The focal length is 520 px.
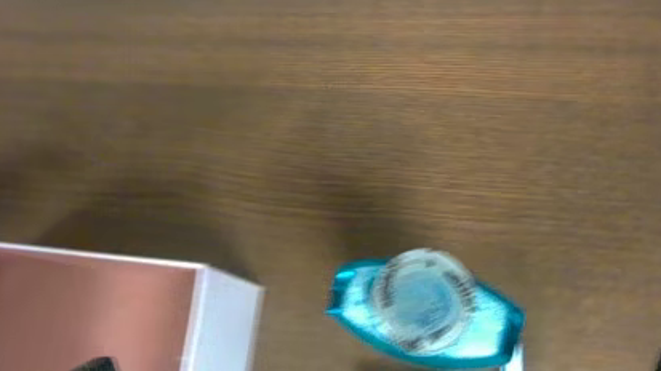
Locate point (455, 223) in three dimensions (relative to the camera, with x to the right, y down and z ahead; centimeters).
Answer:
(8.3, 2.5, 33.7)

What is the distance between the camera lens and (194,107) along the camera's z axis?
0.400 metres

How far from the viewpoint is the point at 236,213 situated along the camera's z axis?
0.367 m

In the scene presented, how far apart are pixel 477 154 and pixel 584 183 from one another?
72mm

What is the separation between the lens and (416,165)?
35.4 centimetres

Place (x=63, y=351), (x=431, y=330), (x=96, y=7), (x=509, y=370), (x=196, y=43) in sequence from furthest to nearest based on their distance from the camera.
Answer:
1. (x=96, y=7)
2. (x=196, y=43)
3. (x=63, y=351)
4. (x=509, y=370)
5. (x=431, y=330)

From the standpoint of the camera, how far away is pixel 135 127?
1.326 feet

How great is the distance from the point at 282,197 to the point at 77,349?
6.71 inches

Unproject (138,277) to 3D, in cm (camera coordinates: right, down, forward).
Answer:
(-13.1, 6.3, 36.4)

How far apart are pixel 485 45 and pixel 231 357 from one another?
274mm

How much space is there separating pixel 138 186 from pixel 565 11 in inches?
13.30

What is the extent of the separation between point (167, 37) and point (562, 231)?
331mm

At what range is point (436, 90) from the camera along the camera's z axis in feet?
1.213

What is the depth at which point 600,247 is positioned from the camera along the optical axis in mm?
316

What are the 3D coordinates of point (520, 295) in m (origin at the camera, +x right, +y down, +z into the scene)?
(0.120, 0.069, 0.316)

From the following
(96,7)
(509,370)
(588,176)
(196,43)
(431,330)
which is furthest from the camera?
(96,7)

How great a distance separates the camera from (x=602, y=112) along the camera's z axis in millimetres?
343

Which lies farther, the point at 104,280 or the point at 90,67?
the point at 90,67

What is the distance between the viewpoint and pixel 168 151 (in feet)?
1.287

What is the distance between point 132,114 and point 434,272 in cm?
31.8

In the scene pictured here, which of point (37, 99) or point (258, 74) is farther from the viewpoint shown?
point (37, 99)

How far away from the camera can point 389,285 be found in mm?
162
